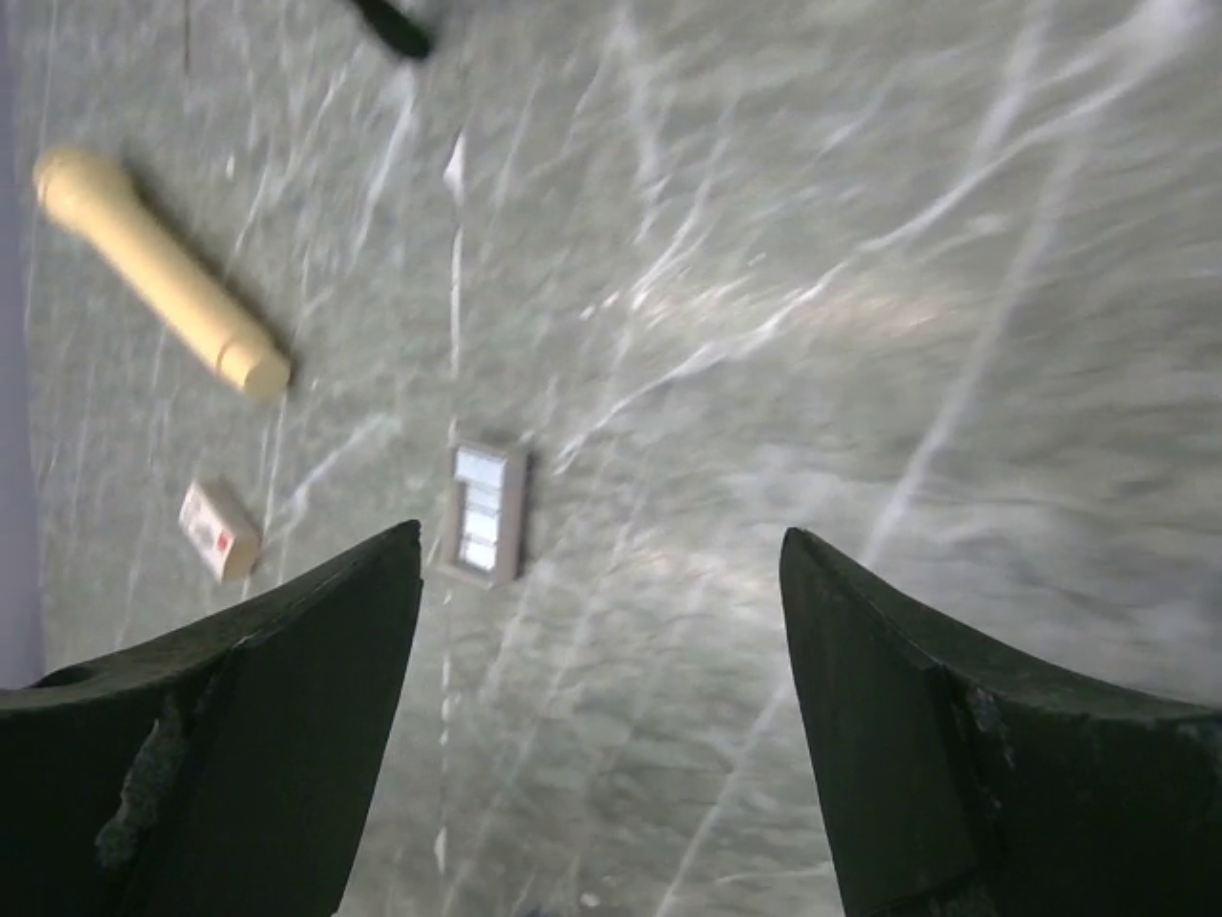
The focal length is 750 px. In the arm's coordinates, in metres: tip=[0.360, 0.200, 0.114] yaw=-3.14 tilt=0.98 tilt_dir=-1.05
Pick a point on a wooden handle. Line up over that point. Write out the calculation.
Wooden handle: at (86, 191)
Spot straight below the gripper: (805, 498)
Gap right in the picture: about -0.410 m
Gap up in the picture: about 0.149 m
Picture right, in the arm's axes = (cos(yaw), sin(yaw)) = (cos(-3.14), sin(-3.14)) = (-1.000, -0.002)
Picture up, in the arm's axes = (-sin(yaw), cos(yaw)) = (0.002, -1.000)
Move = gap right * picture right + gap up * picture up = -0.410 * (-1.000, -0.002) + 0.149 * (0.002, -1.000) = (0.410, -0.148) m
Goal = tip + move = (0.360, 0.200) + (0.410, -0.148) = (0.770, 0.052) m
Distance to move = sqrt(0.410^2 + (-0.148)^2) = 0.436 m
Lined up before the move (within 0.02 m)? 0.436 >= 0.02, so no
